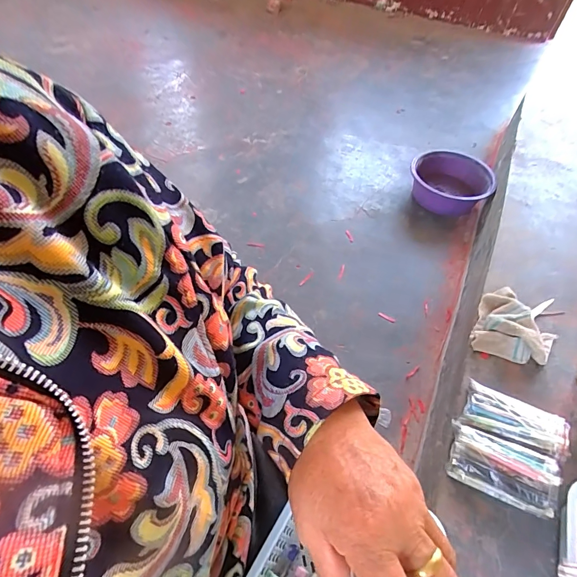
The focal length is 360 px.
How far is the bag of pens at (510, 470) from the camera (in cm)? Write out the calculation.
Endpoints: (450, 449), (558, 493)
Physical span ≈ 19.4 cm
Apparent span = √((558 - 450)² + (493 - 449)²) = 117 px
Depth = focal length × physical span / apparent span = 360 × 19.4 / 117 = 59.7 cm
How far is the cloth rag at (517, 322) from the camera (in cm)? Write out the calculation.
Endpoints: (477, 313), (557, 337)
Physical span ≈ 17.6 cm
Apparent span = √((557 - 477)² + (337 - 313)²) = 84 px
Depth = focal length × physical span / apparent span = 360 × 17.6 / 84 = 75.4 cm
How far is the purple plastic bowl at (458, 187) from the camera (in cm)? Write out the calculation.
Endpoints: (412, 183), (496, 183)
Physical span ≈ 29.6 cm
Apparent span = 496 - 412 = 84 px
Depth = focal length × physical span / apparent span = 360 × 29.6 / 84 = 126.9 cm
